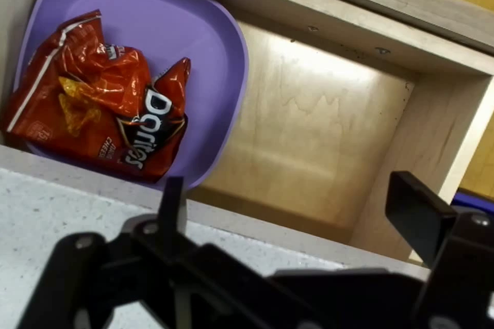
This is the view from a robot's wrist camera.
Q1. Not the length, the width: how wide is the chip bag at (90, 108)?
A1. Approximately 5.2 inches.

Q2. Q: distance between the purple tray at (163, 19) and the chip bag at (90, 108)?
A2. Approximately 4.0 inches.

